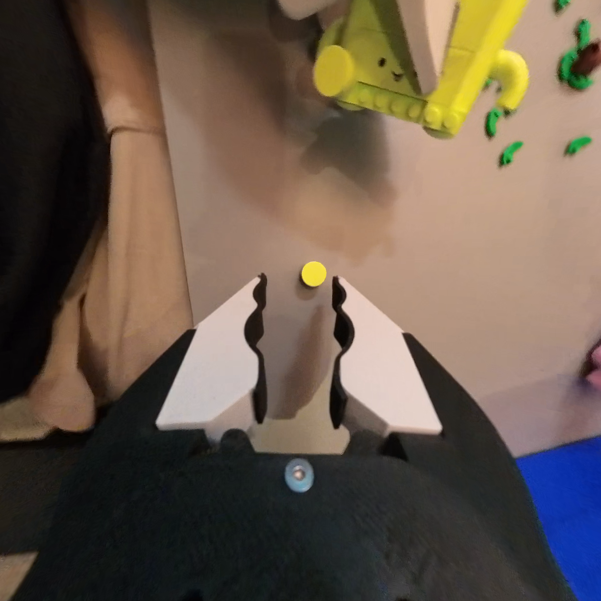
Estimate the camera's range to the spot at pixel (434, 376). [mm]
Approximately 75 mm.
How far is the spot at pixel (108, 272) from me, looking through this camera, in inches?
Approximately 7.2 in.
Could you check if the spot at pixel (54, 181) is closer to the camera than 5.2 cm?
No.
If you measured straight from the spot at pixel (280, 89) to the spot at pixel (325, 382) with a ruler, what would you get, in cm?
Approximately 19.6 cm.
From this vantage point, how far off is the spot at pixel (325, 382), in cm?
Approximately 18.8 cm.
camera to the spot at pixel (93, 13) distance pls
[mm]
Approximately 159 mm.
